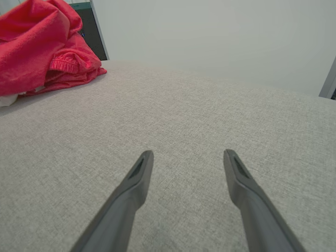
### What's the camera's distance to the garment @ (28, 52) (cm)?
26.4cm

### Compute the depth of pixel (160, 155) in camera coordinates. Answer in cm.
15.7cm

### Which is farther from the spot the photo was taken from, pixel (333, 227) or pixel (69, 65)?
pixel (69, 65)

### Could you figure out which of pixel (112, 104) and pixel (271, 138) is farther away?
pixel (112, 104)

